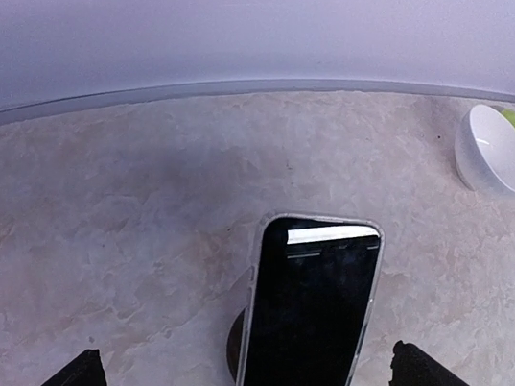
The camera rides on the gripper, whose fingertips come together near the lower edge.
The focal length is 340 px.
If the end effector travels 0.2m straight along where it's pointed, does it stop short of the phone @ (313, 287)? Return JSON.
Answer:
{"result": false}
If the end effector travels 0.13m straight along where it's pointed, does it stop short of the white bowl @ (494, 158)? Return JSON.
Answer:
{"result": true}
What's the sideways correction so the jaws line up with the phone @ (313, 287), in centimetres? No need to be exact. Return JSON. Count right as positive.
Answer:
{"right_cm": 4}
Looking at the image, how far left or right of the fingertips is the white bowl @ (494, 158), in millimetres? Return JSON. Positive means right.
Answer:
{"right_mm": 317}
